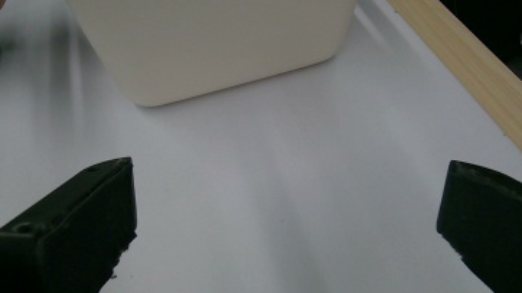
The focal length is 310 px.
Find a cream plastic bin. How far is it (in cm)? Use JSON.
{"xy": [217, 29], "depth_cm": 25.3}
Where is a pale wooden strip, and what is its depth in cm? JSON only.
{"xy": [469, 72], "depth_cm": 38.3}
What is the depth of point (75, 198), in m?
0.07
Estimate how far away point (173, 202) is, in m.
0.27
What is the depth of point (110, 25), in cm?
22.0
